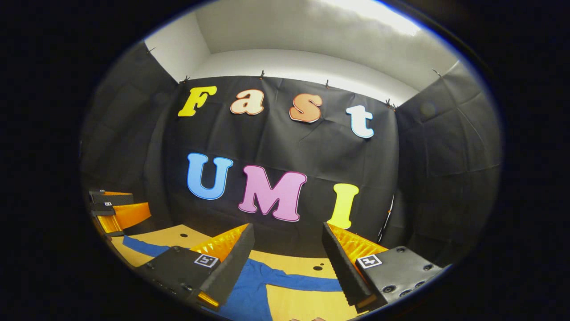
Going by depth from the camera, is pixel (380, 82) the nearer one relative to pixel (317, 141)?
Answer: no
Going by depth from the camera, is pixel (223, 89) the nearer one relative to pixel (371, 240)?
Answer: no
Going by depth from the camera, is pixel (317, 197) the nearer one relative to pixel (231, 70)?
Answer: yes
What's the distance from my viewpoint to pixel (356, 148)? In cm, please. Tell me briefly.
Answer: 78.4 cm from the camera.
